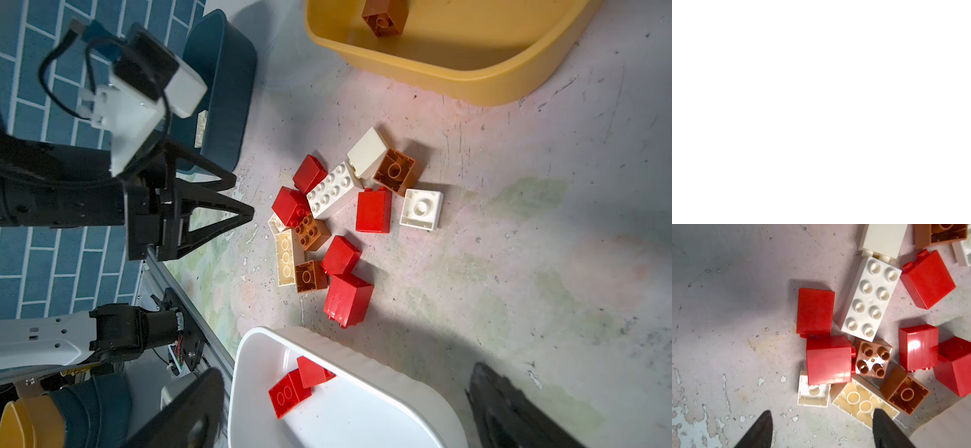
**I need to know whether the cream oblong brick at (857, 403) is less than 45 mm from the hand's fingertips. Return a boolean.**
false

